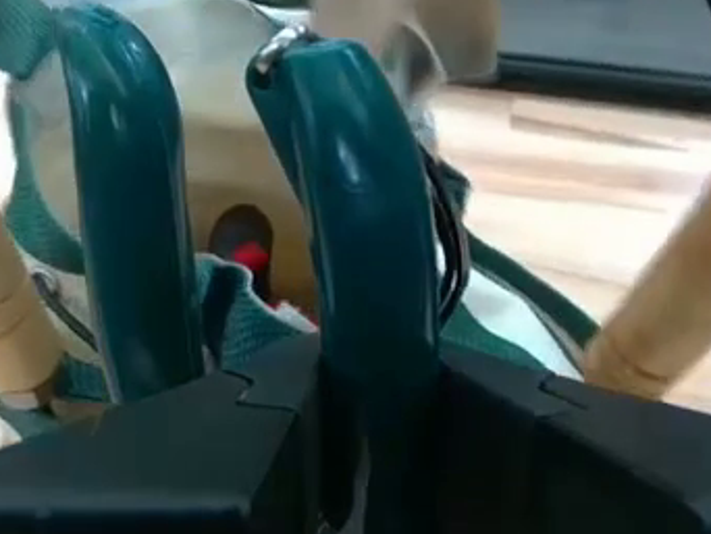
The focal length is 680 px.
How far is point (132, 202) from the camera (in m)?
0.090
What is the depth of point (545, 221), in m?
0.343
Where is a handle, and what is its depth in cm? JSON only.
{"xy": [323, 96], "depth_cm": 8.0}
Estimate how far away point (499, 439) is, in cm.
6.8
